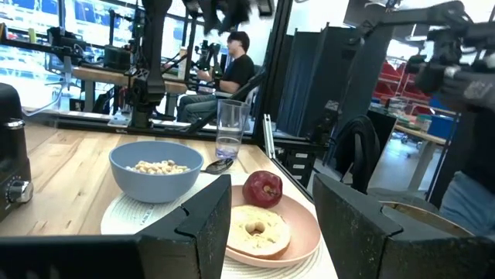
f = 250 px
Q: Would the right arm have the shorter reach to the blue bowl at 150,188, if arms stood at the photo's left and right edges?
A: no
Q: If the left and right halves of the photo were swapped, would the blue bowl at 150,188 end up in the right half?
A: yes
